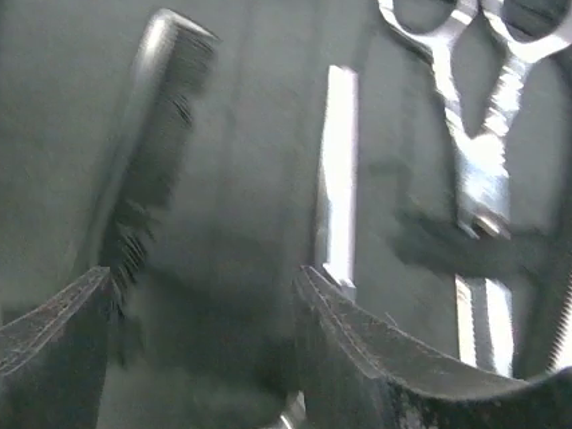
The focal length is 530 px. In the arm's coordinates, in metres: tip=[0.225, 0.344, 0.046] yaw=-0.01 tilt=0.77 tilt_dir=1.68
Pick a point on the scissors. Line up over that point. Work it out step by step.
Scissors: pixel (484, 304)
Where the gripper would land: (213, 261)
Gap right in the image ≈ 0.088 m
Gap up in the image ≈ -0.014 m
Image right, in the arm's axes = (cos(yaw), sin(yaw)) = (cos(-0.01), sin(-0.01)) = (1.000, -0.010)
Image up, in the arm's axes = (-sin(yaw), cos(yaw)) = (0.010, 1.000)
Move = gap right × image right + gap up × image up = 0.088 × (1.000, -0.010) + (-0.014) × (0.010, 1.000) = (0.088, -0.015) m
Target = tip + move = (0.225, 0.344) + (0.088, -0.015) = (0.313, 0.329) m
Distance to move = √(0.088² + (-0.015)²) = 0.089 m
Lined up already (within 0.02 m)? 0.089 ≥ 0.02, so no
